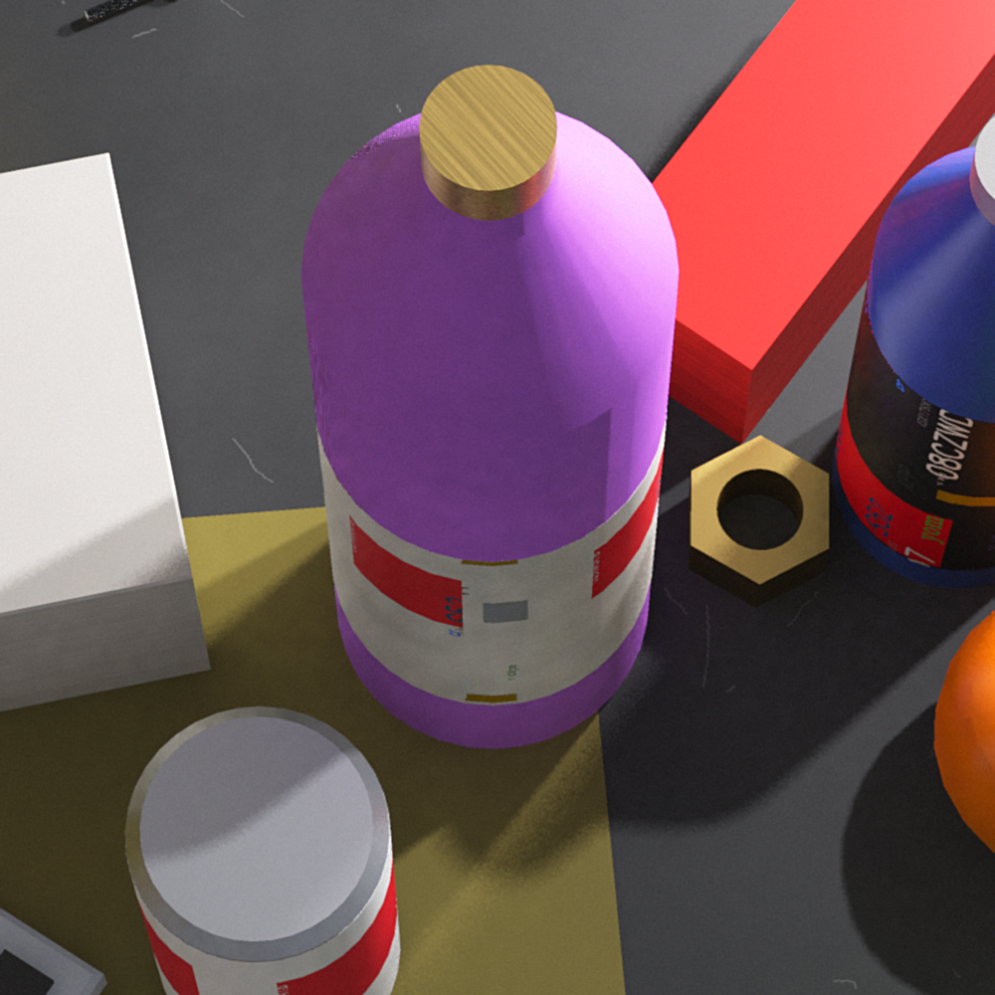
Q1. Camera-wise, the nut at x=778, y=483 or the bottle at x=491, y=409, which is closer?
A1. the bottle

Q2. please estimate depth for the can at x=265, y=860
[feet] A rough figure will do.
A2. about 4 feet

Q3. How far is the spot at x=859, y=467 from where the picture was taken, in feet? A rough figure will do.
A3. about 4 feet

Q4. Tell me the distance from the viewpoint to the spot at x=147, y=364. [feet] A rough figure will do.
A4. about 4 feet

Q5. What depth would a depth sensor at the camera report for the spot at x=829, y=337, in feet? A rough figure will do.
A5. about 4 feet

